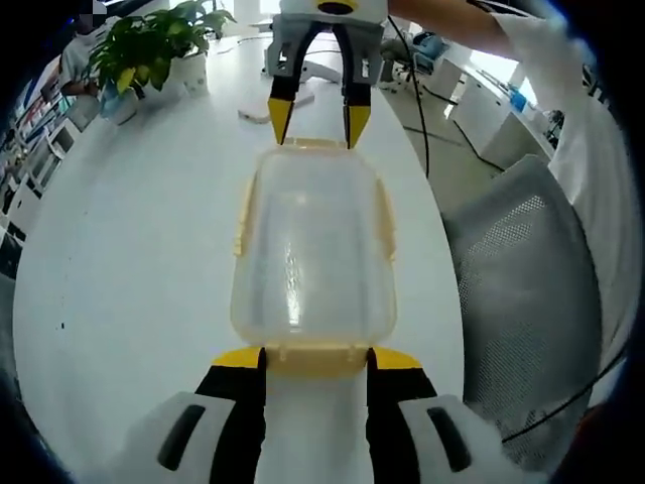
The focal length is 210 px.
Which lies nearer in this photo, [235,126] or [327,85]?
[235,126]

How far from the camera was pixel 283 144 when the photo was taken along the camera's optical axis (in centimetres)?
18.6

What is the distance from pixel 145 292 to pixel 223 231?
0.397ft

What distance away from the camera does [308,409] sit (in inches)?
6.08

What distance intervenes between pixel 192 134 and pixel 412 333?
0.444 m

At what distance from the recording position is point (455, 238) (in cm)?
25.1

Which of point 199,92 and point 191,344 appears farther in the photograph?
point 199,92

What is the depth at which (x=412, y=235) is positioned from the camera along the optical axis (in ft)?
0.794

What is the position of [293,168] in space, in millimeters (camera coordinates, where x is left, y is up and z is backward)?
(28, 90, -227)

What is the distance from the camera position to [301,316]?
172 mm

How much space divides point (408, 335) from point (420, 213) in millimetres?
157

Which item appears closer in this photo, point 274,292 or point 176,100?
point 274,292

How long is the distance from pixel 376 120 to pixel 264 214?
0.987ft

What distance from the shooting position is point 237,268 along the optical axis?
194mm

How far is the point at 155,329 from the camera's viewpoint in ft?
0.543

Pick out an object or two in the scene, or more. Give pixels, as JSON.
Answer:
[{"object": "white tabletop", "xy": [121, 261]}, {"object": "grey mesh chair", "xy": [524, 292]}, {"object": "clear plastic food container", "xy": [312, 251]}, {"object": "potted plant", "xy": [151, 46]}]

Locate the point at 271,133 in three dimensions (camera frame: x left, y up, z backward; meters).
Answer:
(0.074, 0.183, -0.296)

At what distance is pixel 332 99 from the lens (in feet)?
1.197
